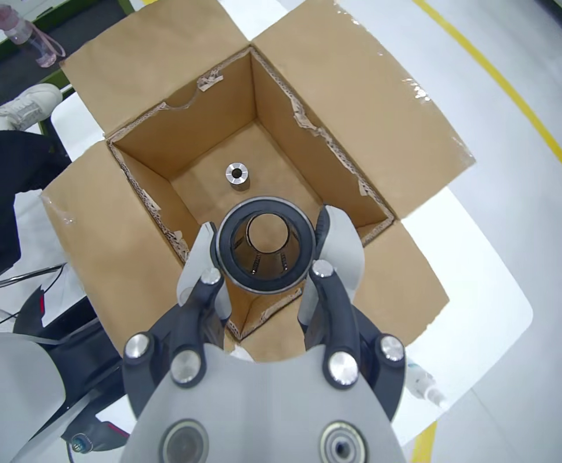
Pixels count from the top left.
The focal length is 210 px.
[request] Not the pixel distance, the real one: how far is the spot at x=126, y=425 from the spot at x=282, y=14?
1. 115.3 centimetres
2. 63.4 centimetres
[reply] 1. 115.3 centimetres
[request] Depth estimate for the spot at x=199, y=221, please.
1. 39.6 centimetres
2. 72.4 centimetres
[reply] 1. 39.6 centimetres
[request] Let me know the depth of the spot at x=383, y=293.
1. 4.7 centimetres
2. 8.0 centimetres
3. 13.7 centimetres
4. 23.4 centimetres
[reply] 4. 23.4 centimetres
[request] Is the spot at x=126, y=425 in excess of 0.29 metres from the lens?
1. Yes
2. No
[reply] 1. Yes
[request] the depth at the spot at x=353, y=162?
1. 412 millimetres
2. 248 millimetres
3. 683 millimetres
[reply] 2. 248 millimetres
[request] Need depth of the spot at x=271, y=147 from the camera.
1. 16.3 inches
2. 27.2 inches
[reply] 1. 16.3 inches
